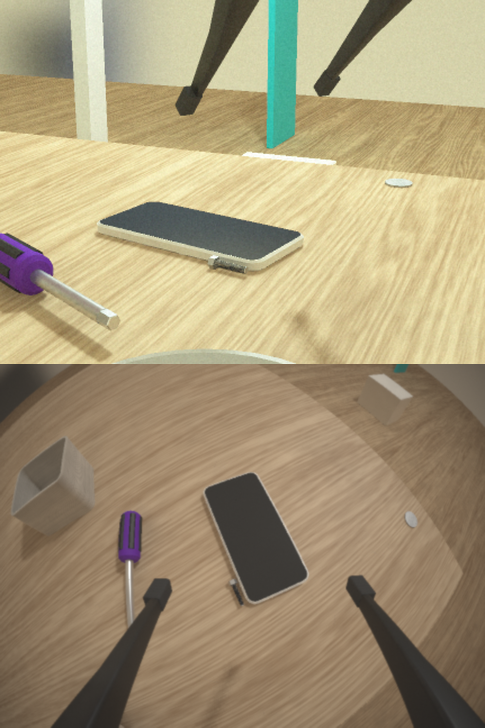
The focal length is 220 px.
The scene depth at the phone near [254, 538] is 23 centimeters.
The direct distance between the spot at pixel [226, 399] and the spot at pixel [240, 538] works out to 26 centimeters.
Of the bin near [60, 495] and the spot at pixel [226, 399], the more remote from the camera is the spot at pixel [226, 399].
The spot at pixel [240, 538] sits 23 centimeters from the camera.
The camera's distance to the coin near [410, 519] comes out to 24 centimeters.
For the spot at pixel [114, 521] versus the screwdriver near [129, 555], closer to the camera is the screwdriver near [129, 555].
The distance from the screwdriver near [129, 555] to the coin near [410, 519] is 36 centimeters.
